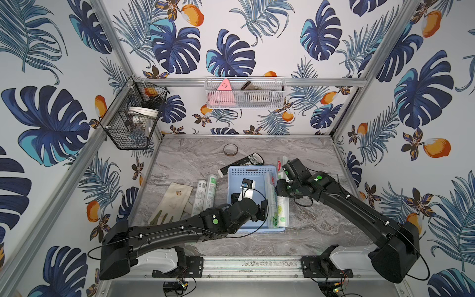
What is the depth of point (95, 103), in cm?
71.0
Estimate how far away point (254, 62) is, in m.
0.90
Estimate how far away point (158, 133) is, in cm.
121.9
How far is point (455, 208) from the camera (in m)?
0.56
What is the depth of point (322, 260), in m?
0.68
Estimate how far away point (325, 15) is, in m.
0.76
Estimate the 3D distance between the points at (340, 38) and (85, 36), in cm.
102.3
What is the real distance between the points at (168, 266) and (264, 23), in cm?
99.3
